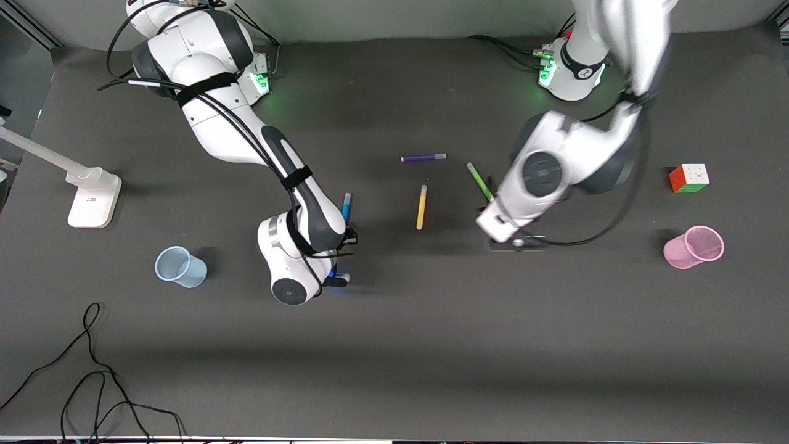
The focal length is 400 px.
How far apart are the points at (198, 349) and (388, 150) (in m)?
0.736
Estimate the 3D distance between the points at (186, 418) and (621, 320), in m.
1.081
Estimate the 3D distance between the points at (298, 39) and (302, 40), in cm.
1.6
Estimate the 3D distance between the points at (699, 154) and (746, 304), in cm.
42.2
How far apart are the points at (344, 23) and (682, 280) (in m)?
1.223
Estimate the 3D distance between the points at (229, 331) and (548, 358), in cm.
79.4
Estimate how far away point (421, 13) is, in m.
1.257
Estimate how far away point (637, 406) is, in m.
0.928
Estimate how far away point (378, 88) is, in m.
1.262
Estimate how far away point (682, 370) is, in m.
0.947
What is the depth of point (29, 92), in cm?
234.4
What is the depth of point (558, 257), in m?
1.055
